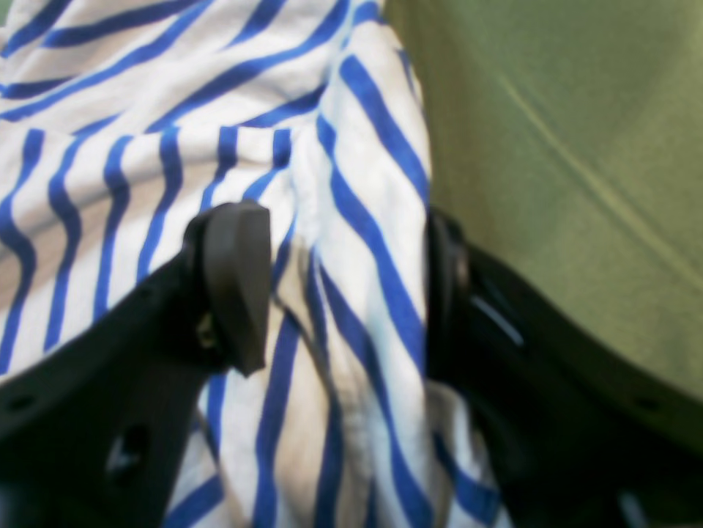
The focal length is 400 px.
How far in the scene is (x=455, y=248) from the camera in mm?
87

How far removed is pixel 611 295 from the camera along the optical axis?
10.7 cm

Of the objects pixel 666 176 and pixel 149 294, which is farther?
pixel 666 176

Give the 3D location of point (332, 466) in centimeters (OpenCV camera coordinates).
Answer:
(-0.5, 5.0, 9.8)

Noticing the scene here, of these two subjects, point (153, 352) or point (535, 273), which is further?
point (535, 273)

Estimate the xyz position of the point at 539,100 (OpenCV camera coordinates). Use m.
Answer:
(0.057, -0.050, 0.124)

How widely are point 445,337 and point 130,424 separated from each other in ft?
0.20

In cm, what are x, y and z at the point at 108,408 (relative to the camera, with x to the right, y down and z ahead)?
(-3.9, 2.3, 6.3)

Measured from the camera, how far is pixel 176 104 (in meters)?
0.16

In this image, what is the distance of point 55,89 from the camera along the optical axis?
0.17 m

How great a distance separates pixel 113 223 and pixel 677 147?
0.18 meters

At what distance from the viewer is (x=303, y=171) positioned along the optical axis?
0.380 feet

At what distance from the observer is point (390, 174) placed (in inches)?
3.95

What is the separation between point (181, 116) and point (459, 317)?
0.434ft

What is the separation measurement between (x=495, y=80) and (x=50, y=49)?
0.617 feet

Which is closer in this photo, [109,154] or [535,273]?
[535,273]

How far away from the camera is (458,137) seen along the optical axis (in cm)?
12.7

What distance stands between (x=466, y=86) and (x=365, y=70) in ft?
0.13

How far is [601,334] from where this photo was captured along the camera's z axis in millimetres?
105

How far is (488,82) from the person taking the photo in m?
0.13

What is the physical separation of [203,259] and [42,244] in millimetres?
113

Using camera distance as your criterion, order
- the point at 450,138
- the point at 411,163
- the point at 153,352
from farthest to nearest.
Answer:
the point at 450,138 > the point at 411,163 > the point at 153,352

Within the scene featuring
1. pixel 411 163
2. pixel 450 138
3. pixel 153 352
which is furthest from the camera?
pixel 450 138
